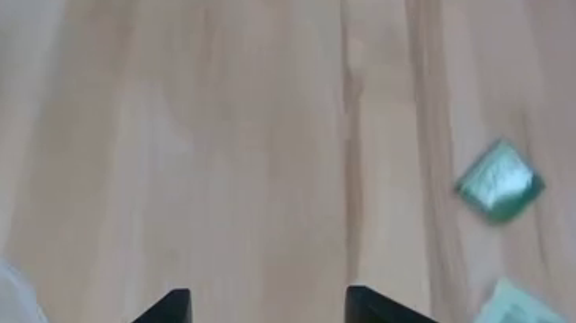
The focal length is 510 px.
<question>If the green packet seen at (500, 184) stays put, does the gripper need to shift left to align with it? Answer yes or no.</question>
<answer>No</answer>
<question>would the gripper's fingertips end up beyond the green packet after going 0.5 m forward? Answer yes or no.</question>
<answer>Yes</answer>
